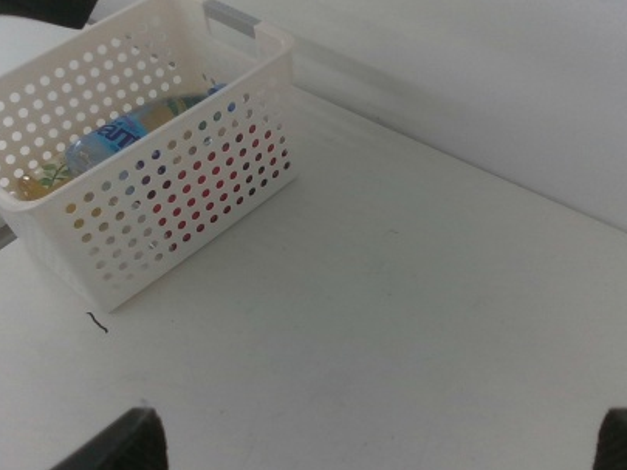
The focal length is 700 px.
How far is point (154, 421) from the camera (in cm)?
11.2
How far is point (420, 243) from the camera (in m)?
0.629
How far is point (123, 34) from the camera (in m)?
0.661
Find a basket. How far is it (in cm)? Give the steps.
Pixel: (130, 218)
Edge pixels: (7, 221), (279, 30)
Apparent size = √((279 − 7)² + (221 − 30)²) = 332 px
Actual size ≈ 26.9 cm
Depth = focal length × actual size / apparent size = 700 × 26.9 / 332 = 56.7 cm
